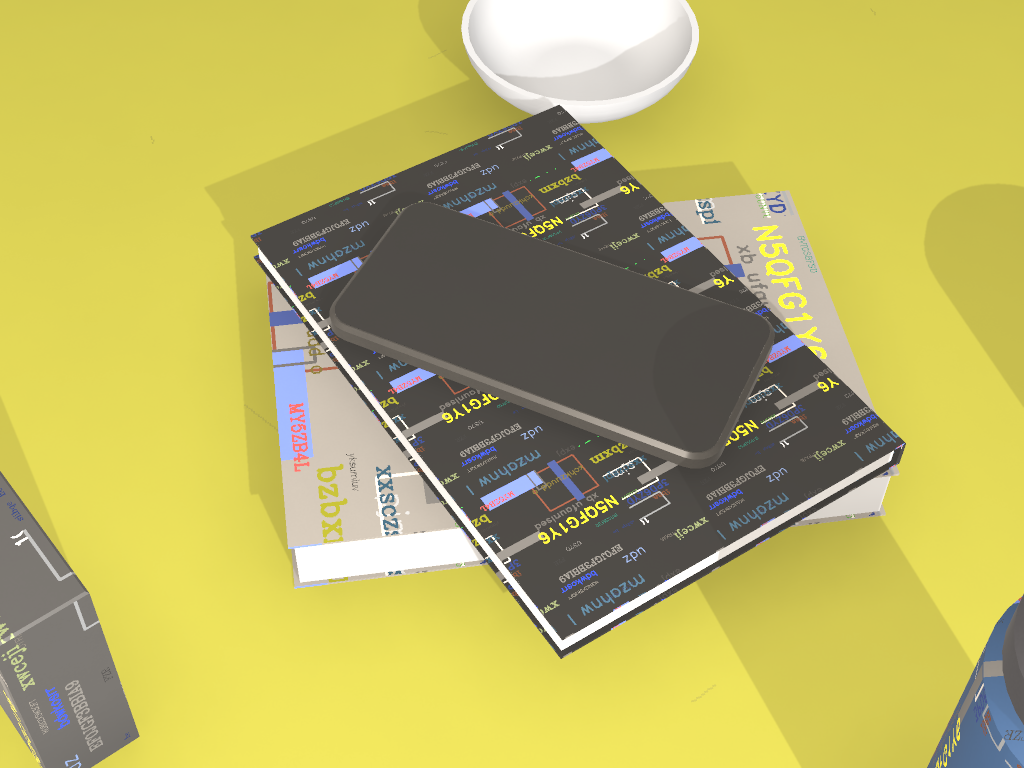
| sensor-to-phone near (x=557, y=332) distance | 55.8 cm. |
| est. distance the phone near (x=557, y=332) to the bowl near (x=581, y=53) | 21.3 cm. |
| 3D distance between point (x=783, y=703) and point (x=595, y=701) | 6.1 cm. |
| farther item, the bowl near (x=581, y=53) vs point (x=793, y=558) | The bowl near (x=581, y=53). |
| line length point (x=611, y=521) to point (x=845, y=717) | 9.9 cm. |
